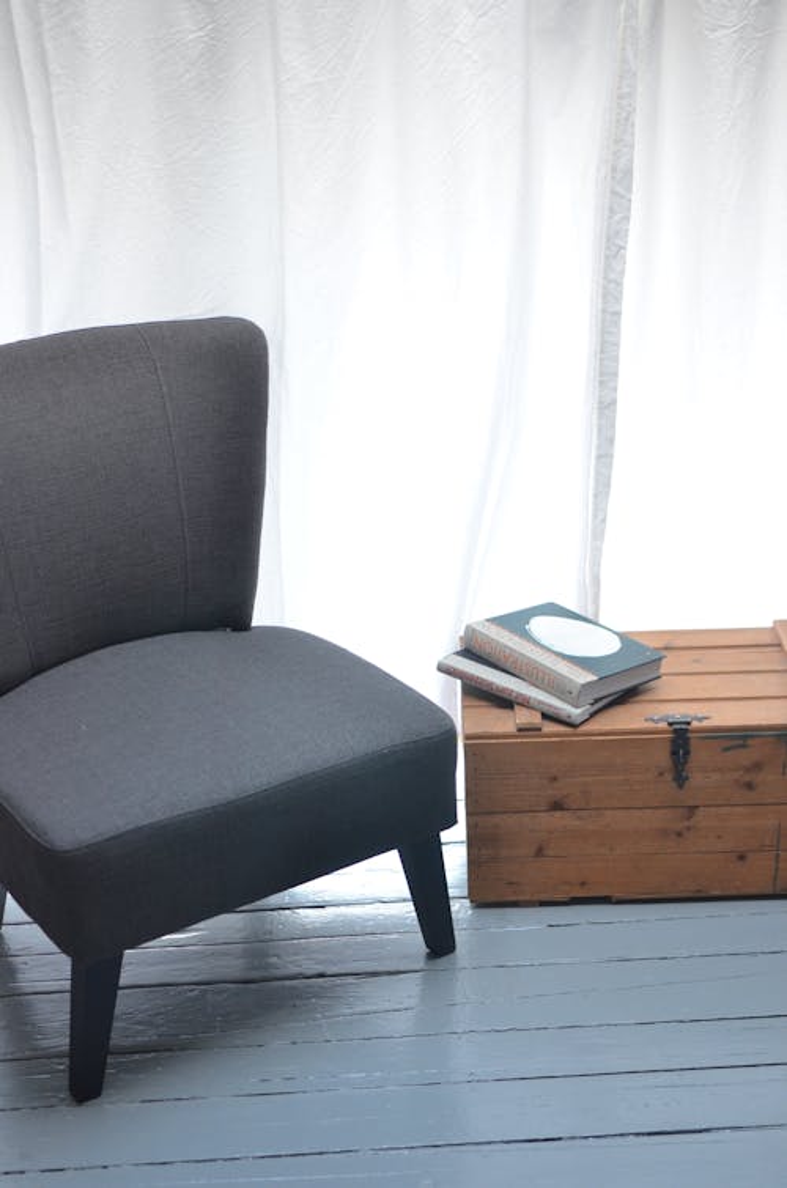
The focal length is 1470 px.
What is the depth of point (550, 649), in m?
2.18
